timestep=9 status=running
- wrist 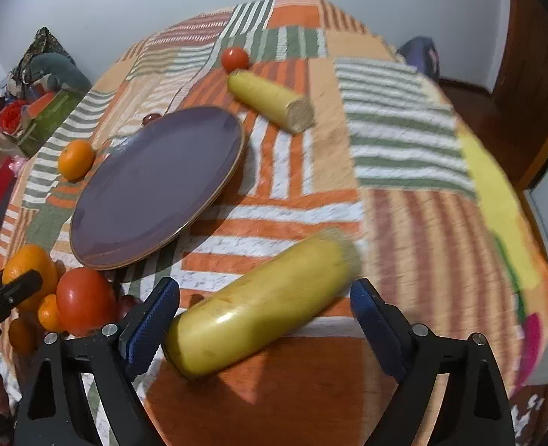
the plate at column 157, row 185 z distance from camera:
7.4 inches
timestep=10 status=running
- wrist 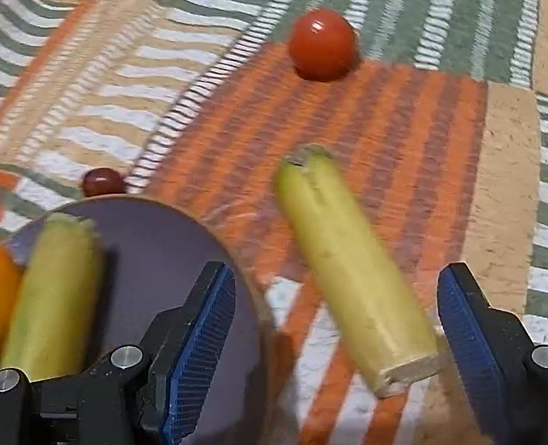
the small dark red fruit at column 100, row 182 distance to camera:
9.2 inches
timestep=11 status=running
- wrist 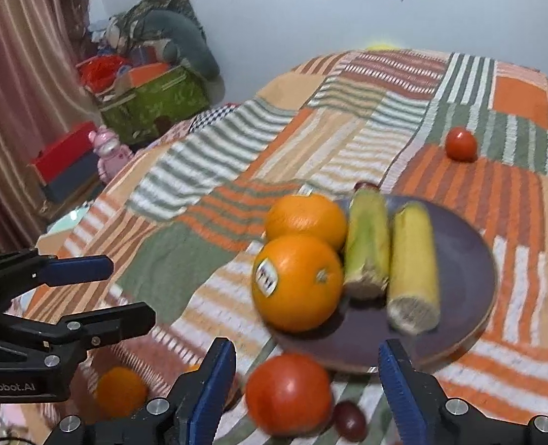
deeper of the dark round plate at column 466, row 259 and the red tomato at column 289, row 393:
the dark round plate
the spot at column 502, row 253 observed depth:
8.8 inches
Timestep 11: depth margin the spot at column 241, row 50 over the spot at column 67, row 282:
50.5 inches
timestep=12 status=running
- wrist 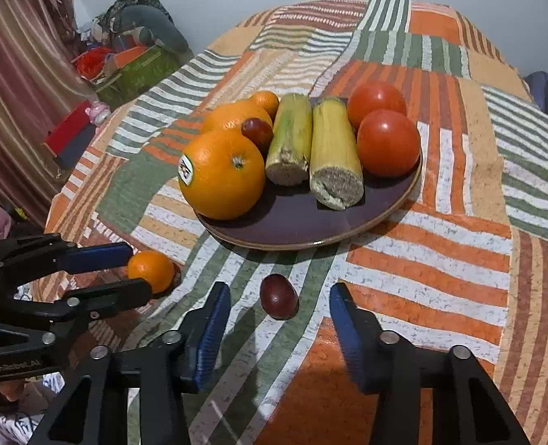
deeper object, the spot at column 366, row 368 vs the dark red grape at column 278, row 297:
the dark red grape at column 278, row 297
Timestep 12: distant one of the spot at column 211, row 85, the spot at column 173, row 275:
the spot at column 211, row 85
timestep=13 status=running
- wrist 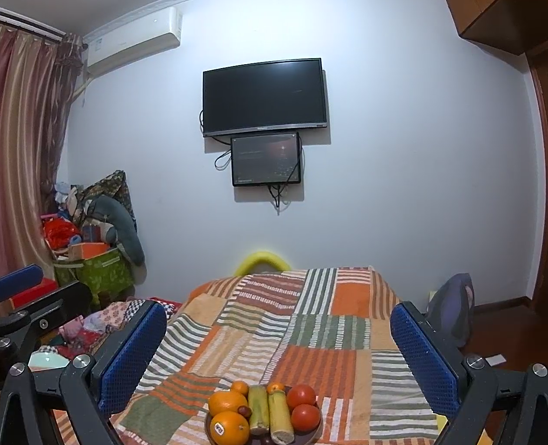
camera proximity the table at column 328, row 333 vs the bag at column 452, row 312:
the table
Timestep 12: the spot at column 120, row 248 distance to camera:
6.1 inches
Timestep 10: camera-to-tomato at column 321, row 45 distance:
10.5 inches
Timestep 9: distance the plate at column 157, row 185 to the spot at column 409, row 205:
8.0 inches
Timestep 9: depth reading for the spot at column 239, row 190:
6.8 inches
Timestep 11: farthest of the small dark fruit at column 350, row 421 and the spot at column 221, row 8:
the spot at column 221, row 8
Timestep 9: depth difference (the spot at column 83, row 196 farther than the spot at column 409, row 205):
2.0 inches
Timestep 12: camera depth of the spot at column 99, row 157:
13.8 inches
